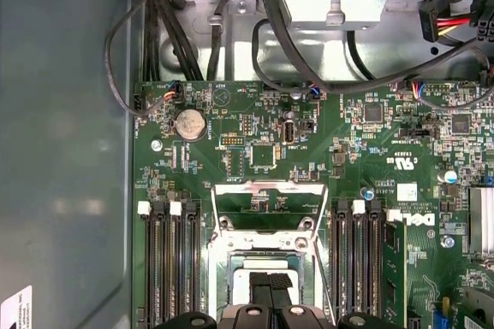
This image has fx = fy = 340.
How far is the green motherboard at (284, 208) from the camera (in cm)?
22.3
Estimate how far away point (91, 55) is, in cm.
17.8
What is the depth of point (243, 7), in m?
0.244
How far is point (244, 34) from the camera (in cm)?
24.6
